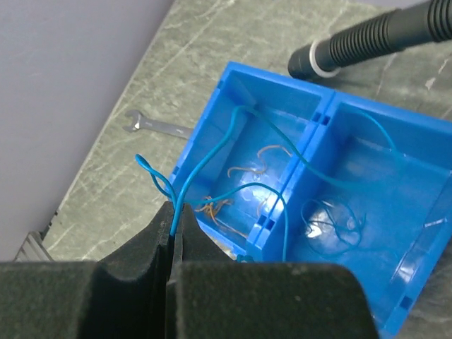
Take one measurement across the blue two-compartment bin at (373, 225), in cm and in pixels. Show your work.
Actual size ≈ 30.1 cm
Edges: (206, 107), (447, 242)
Apparent size = √((447 - 206)² + (242 - 107)²) = 276 px
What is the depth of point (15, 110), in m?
0.578
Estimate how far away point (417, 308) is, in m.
0.358
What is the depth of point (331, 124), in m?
0.350
